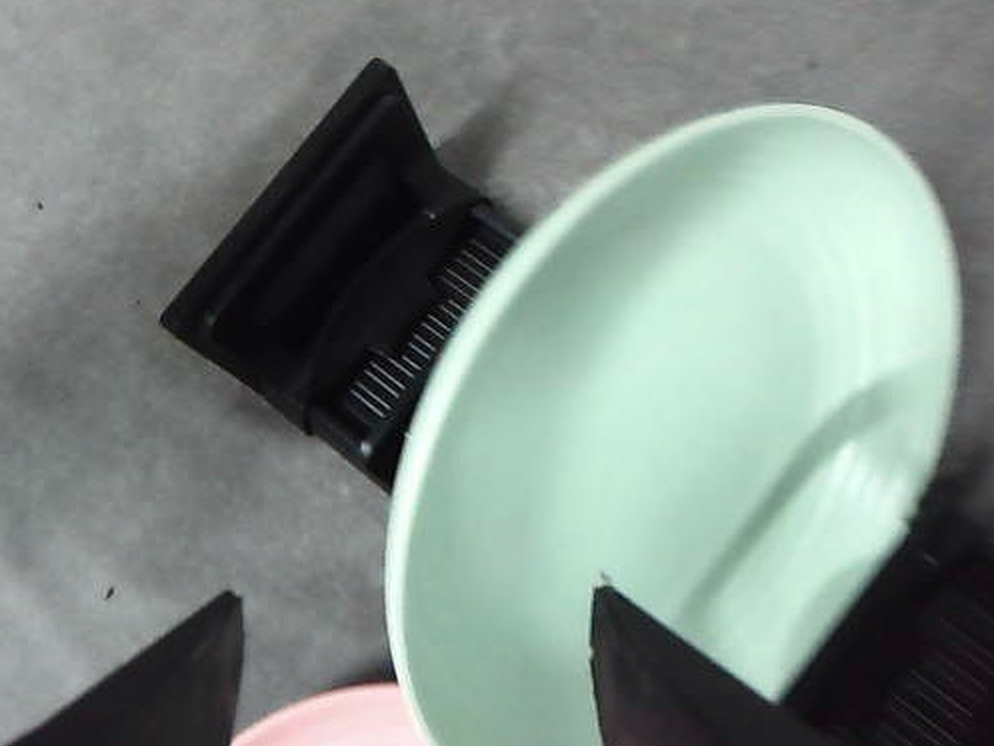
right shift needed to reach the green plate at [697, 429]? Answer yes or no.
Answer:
yes
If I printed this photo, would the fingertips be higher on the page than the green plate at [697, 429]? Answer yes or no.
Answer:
no
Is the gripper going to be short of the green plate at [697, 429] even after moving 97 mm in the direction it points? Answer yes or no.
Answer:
yes
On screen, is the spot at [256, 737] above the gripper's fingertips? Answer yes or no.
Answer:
no
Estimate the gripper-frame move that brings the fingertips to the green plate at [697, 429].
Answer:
83 mm right, 31 mm down and 139 mm forward
